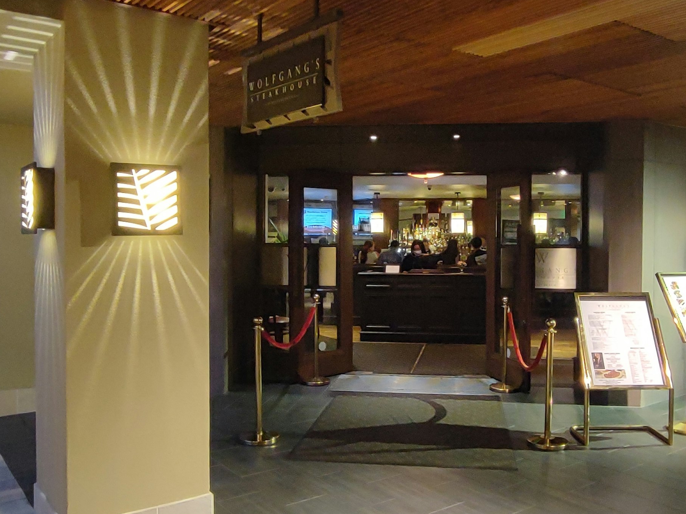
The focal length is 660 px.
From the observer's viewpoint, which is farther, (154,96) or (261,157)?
(261,157)

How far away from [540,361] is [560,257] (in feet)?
3.58

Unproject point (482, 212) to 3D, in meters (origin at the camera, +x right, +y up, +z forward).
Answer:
(3.28, 1.05, 15.37)

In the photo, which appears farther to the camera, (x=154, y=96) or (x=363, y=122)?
(x=363, y=122)

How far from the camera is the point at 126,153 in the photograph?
10.3 feet

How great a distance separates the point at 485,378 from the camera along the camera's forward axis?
6.94 metres

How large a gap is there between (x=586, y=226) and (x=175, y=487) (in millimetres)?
4567

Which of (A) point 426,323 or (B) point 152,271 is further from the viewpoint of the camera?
(A) point 426,323

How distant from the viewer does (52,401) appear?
3227mm

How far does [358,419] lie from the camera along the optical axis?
5.48 m

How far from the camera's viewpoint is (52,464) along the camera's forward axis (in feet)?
10.6

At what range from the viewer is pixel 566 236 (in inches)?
579

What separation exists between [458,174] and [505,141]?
0.57 metres

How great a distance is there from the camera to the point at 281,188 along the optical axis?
7029mm

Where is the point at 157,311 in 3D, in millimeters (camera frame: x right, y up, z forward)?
(-908, -268, 3262)

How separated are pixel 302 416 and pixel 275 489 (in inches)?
62.8

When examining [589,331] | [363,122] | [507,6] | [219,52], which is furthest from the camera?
[363,122]

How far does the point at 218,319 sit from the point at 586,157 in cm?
383

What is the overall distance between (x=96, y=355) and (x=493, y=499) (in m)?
2.36

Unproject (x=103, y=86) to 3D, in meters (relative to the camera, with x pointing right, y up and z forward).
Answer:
(-1.11, 0.79, 3.08)

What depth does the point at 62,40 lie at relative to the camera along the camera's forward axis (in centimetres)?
299

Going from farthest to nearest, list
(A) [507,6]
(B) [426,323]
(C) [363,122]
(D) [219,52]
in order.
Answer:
(B) [426,323] > (C) [363,122] > (D) [219,52] > (A) [507,6]

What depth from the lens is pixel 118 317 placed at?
3.15 metres
